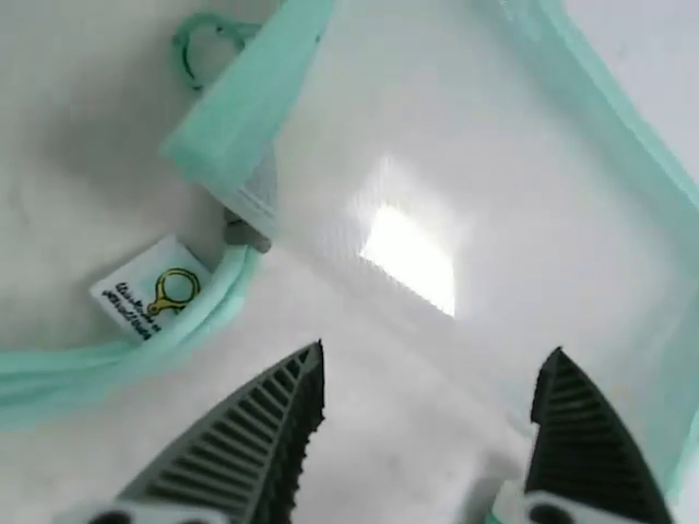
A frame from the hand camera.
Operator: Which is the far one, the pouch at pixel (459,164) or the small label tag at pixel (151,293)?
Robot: Looks like the pouch.
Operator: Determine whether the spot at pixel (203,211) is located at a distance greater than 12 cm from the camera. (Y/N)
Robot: Y.
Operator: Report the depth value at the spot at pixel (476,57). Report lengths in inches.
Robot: It's about 7.0 in away.
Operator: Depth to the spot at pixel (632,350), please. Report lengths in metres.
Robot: Estimated at 0.229 m.
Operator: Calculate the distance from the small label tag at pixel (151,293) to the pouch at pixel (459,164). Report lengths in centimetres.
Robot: roughly 11.4 cm
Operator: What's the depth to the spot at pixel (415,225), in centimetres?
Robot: It's roughly 17.7 cm from the lens.
